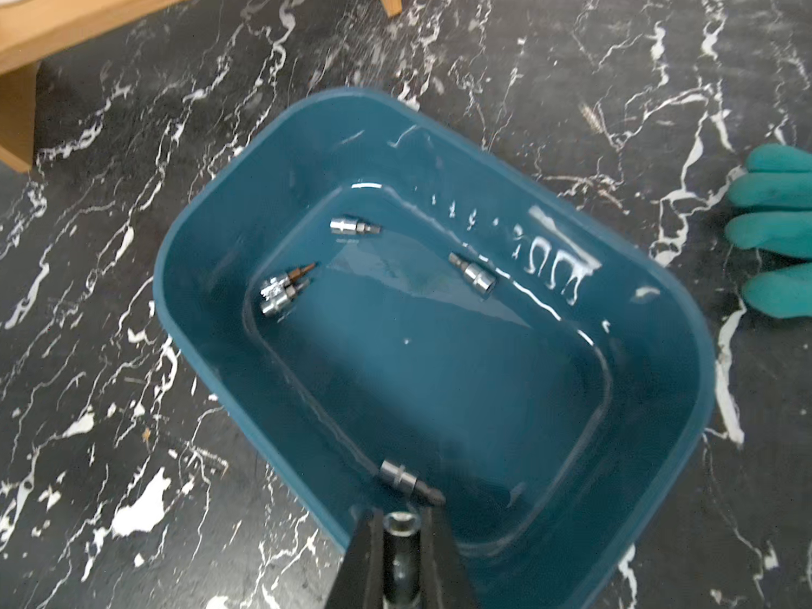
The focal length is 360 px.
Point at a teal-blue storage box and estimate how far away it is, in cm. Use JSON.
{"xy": [213, 228], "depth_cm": 21.1}
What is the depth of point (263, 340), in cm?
23.5
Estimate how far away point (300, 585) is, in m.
0.195
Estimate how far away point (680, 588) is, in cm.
17.2
